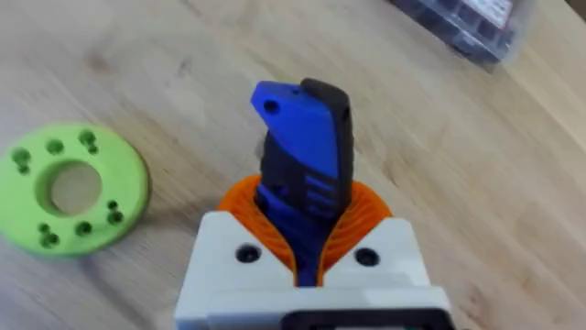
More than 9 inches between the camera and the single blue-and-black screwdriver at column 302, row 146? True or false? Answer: false
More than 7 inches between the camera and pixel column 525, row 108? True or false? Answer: true
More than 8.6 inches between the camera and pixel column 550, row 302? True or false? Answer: true
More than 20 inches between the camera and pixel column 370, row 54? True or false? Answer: false
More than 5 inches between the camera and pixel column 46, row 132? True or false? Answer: true
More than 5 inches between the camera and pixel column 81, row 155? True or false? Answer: true
